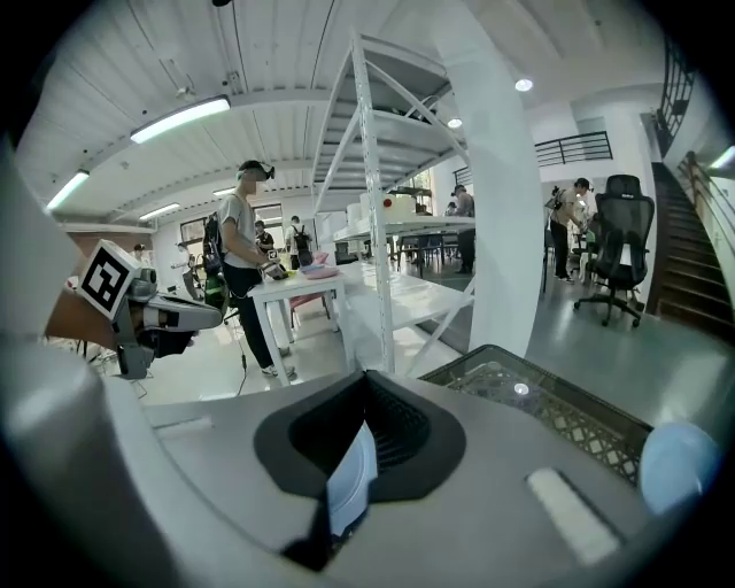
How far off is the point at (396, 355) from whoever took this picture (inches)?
about 44.8 in
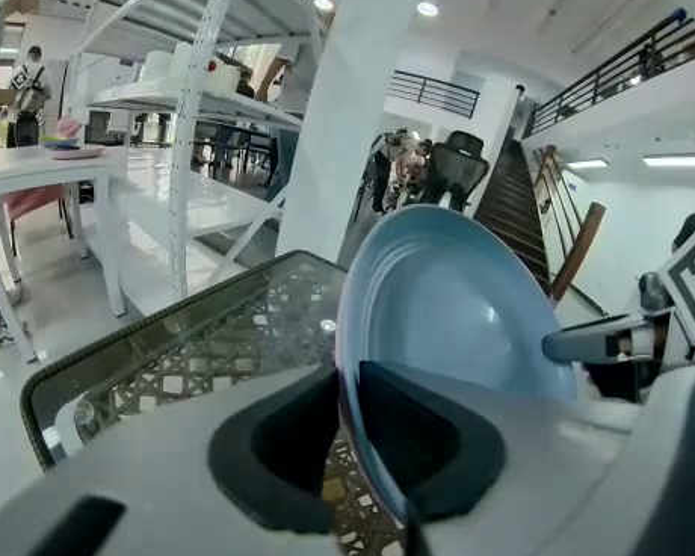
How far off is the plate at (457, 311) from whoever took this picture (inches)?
about 6.8 in
